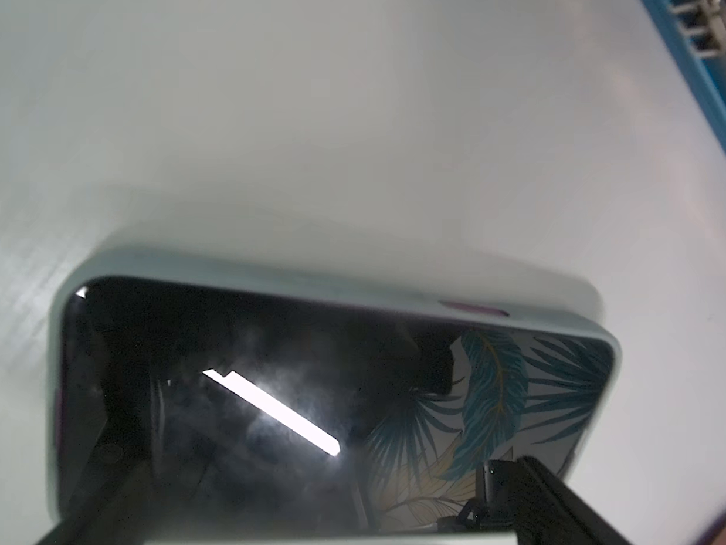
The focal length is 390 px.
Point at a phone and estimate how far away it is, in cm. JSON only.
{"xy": [319, 402], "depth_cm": 9.8}
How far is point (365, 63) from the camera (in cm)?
8.9
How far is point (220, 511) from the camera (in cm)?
10.0
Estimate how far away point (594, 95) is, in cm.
10.2
